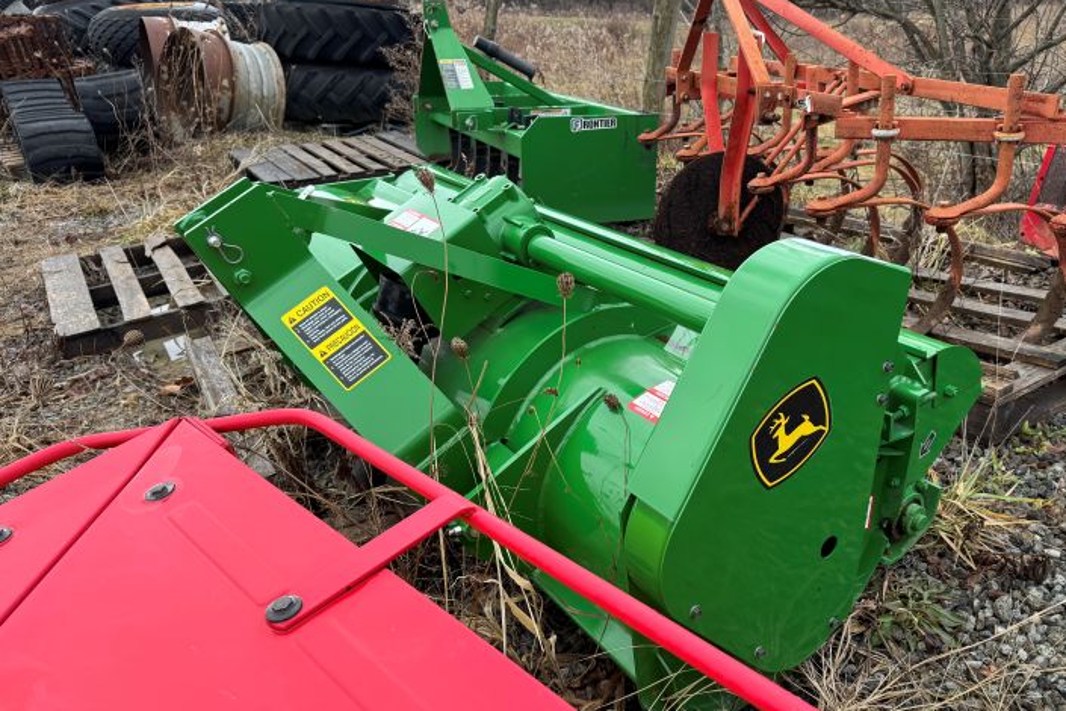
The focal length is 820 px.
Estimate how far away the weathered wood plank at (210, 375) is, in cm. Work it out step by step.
Edges: (201, 335), (226, 415)
Physical size ≈ 36.7 cm
Size in the image = √((226 - 201)² + (415 - 335)²) = 84 px
Distance = focal length · physical size / size in the image = 820 · 36.7 / 84 = 358.3 cm
